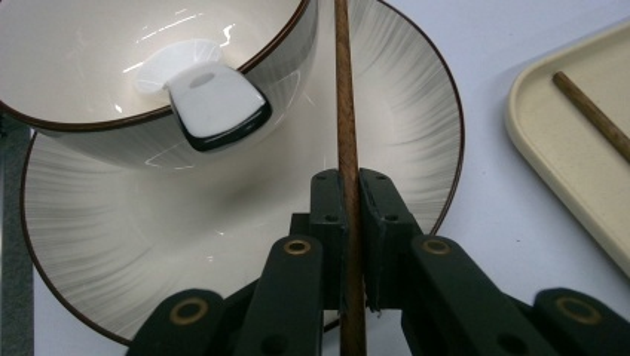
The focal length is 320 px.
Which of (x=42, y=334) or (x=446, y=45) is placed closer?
(x=42, y=334)

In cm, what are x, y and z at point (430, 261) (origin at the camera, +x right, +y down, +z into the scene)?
(2.3, 1.7, 6.5)

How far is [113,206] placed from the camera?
0.479ft

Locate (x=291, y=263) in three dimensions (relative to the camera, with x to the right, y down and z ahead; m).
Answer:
(-0.005, 0.017, 0.065)

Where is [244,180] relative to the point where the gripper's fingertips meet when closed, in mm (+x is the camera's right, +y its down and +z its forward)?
(-42, -7, 35)

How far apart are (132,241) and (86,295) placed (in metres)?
0.030

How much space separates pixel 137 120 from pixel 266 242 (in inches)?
2.78

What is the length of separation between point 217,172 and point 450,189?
0.101 meters

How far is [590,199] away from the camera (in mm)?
132

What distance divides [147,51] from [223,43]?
35mm

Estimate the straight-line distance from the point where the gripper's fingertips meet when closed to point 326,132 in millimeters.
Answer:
51

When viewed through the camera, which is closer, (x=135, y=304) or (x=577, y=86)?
(x=135, y=304)

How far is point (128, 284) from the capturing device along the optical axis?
124 millimetres

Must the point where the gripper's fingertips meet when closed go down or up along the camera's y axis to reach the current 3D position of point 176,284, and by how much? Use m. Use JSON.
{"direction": "down", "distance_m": 0.035}

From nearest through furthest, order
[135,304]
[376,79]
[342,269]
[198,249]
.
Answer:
[342,269] < [135,304] < [198,249] < [376,79]

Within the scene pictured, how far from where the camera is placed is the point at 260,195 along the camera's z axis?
145 millimetres

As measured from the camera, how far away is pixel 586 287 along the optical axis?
120 mm

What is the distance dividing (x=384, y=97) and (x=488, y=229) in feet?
0.246

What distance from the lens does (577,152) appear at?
0.464 ft

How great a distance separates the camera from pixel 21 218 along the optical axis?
0.124 meters

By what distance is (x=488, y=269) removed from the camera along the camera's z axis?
0.416 ft

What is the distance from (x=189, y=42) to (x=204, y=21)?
12 millimetres

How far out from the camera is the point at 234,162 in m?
0.153

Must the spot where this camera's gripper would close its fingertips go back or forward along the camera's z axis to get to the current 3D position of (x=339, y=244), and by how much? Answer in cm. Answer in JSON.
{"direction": "back", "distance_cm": 3.8}

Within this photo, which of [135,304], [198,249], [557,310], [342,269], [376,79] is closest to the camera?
[557,310]

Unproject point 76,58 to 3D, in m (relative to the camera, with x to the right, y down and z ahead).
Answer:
(-0.098, -0.049, 0.131)

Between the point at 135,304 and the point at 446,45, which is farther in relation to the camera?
the point at 446,45
